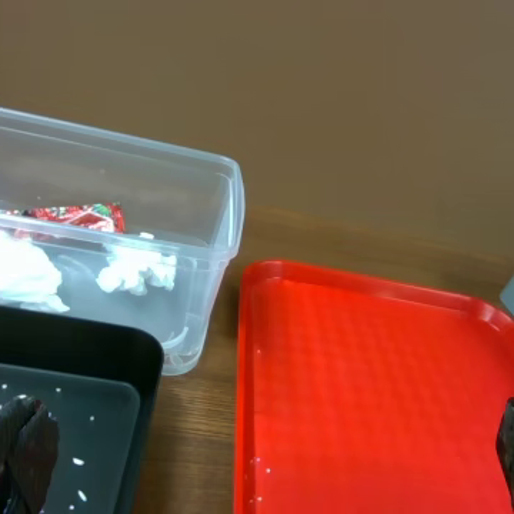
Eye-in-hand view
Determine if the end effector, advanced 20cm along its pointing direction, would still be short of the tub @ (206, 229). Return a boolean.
true
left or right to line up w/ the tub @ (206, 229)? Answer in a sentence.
Horizontally, the tub @ (206, 229) is offset from the gripper to the left.
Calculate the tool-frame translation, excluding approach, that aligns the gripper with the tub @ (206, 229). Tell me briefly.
Go 7.3cm to the left and 10.7cm down.
